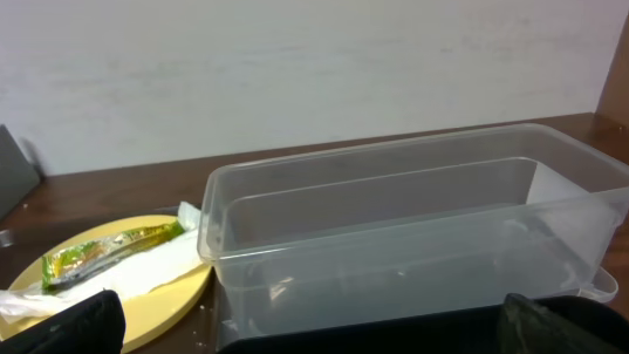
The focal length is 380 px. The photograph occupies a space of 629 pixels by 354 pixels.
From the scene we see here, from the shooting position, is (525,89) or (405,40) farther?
(525,89)

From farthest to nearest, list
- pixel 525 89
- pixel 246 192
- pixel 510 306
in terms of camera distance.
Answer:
pixel 525 89
pixel 246 192
pixel 510 306

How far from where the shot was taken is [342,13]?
548 mm

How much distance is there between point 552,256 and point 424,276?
9.9cm

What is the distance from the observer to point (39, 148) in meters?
0.579

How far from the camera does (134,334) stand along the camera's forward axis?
301 millimetres

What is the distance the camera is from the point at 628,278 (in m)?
0.325

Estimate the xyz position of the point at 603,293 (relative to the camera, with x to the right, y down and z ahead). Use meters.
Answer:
(0.236, 0.095, 0.309)

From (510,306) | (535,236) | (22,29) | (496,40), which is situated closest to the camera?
(510,306)

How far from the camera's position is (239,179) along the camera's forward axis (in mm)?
341

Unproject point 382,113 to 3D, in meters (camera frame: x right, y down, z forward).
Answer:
(0.110, -0.103, 0.623)

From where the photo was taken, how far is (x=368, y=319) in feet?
0.961

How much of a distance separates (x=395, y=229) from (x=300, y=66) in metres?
0.391

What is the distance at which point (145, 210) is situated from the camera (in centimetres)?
48.0

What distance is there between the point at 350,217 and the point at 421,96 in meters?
0.314

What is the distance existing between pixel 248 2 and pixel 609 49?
1.880ft

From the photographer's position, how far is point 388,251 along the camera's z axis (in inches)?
10.13

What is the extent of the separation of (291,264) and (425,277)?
4.06 inches

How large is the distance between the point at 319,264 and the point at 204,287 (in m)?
0.141

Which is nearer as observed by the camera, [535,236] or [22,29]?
[535,236]

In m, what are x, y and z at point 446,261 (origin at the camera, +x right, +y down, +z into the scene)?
(0.095, 0.061, 0.273)

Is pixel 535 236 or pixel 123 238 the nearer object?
pixel 535 236

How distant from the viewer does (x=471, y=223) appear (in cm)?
25.2
